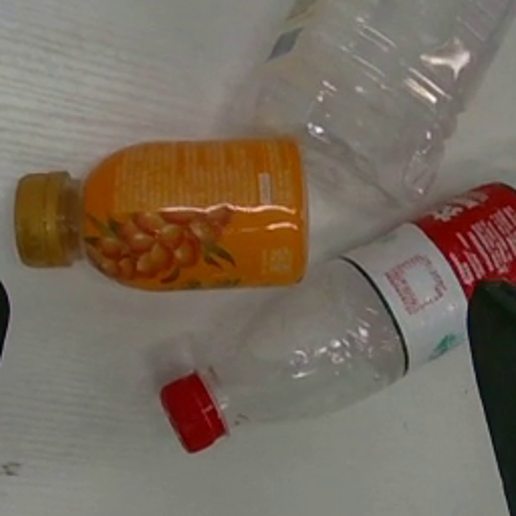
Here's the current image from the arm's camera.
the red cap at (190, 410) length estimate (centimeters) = 3.0
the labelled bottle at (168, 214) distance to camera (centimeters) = 30.3
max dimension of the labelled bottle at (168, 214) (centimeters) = 11.5
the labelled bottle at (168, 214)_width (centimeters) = 5.8
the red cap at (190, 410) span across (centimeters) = 2.0
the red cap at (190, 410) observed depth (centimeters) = 33.0
